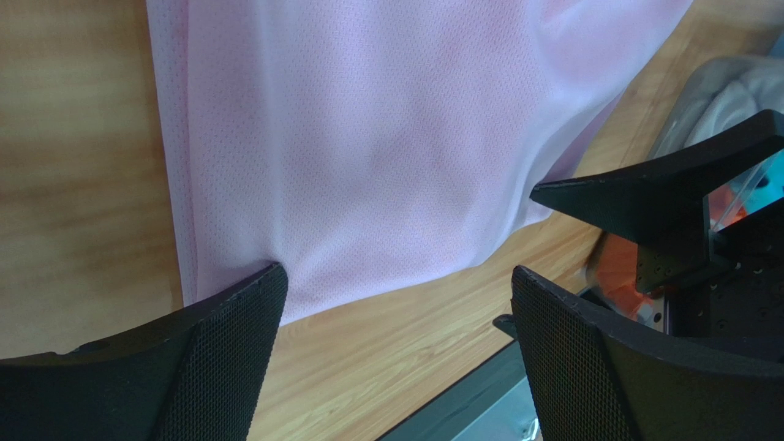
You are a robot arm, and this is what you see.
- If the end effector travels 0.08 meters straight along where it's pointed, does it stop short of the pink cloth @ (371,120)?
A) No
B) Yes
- A
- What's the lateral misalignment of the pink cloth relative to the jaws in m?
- Left: 0.009 meters
